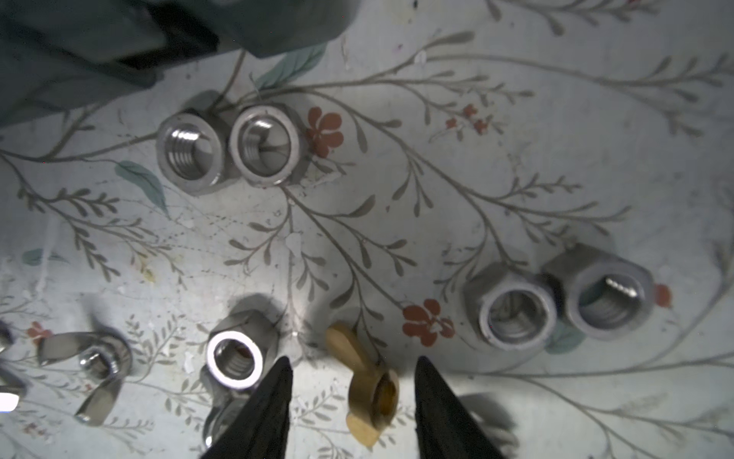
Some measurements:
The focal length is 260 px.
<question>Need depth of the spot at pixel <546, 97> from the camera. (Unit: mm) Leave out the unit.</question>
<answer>79</answer>
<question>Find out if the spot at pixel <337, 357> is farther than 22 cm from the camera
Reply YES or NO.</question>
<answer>NO</answer>
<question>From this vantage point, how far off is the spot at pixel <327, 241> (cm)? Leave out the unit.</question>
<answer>9.6</answer>
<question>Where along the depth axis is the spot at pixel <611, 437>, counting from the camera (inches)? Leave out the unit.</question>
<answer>3.8</answer>
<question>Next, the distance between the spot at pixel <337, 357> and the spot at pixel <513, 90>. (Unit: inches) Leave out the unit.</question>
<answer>4.2</answer>
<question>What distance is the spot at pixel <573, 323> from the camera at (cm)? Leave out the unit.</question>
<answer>7.8</answer>
